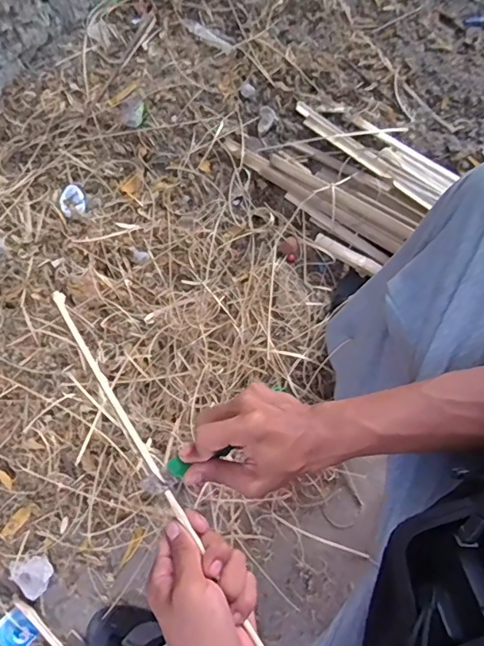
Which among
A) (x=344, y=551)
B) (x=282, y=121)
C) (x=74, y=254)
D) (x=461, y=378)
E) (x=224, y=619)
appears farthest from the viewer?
(x=282, y=121)

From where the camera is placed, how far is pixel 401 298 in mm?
519

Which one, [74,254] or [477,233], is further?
[74,254]

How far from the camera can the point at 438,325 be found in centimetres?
47.4

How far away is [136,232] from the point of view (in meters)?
0.895

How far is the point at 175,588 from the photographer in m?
0.361

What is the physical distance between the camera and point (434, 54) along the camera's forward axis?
1.035 metres

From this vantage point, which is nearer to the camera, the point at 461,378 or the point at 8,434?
the point at 461,378

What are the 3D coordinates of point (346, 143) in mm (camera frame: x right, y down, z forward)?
(203, -349, 938)

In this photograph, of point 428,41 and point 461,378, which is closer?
point 461,378

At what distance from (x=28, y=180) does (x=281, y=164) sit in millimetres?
476

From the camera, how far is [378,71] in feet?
3.358

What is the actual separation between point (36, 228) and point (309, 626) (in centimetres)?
81.3

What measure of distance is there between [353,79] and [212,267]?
1.684ft

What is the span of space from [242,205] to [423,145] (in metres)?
0.390

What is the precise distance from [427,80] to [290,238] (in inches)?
18.35

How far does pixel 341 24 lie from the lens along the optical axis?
1060mm

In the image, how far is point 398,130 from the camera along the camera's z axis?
976 millimetres

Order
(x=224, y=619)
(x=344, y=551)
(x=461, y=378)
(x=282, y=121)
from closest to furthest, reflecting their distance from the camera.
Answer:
1. (x=224, y=619)
2. (x=461, y=378)
3. (x=344, y=551)
4. (x=282, y=121)

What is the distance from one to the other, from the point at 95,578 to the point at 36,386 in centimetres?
32.6

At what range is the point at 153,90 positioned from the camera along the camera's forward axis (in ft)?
3.079

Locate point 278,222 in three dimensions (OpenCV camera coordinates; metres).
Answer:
(0.069, -0.192, 0.922)

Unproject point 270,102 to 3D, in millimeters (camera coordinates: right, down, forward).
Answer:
(58, -450, 987)
